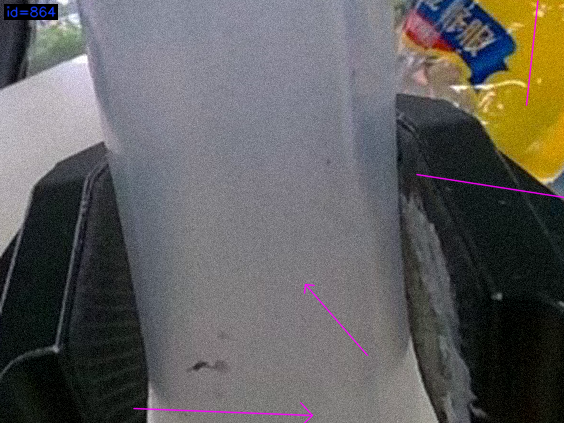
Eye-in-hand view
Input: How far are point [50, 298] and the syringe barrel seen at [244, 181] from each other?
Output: They're about 0.9 inches apart.
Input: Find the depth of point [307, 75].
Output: Somewhere near 2.9 inches.
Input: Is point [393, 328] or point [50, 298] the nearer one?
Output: That's point [50, 298].
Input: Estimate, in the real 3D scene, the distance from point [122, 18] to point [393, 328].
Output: Somewhere around 1.8 inches.
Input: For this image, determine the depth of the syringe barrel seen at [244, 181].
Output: Looks like 3.0 inches.
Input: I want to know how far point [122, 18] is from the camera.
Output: The depth is 2.9 inches.
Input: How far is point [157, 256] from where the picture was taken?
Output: Looks like 3.2 inches.
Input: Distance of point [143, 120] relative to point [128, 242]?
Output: The distance is about 0.6 inches.
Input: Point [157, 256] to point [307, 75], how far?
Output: roughly 1.0 inches
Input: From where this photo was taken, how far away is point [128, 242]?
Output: 3.4 inches.
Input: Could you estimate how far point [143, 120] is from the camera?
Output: Looks like 3.0 inches.
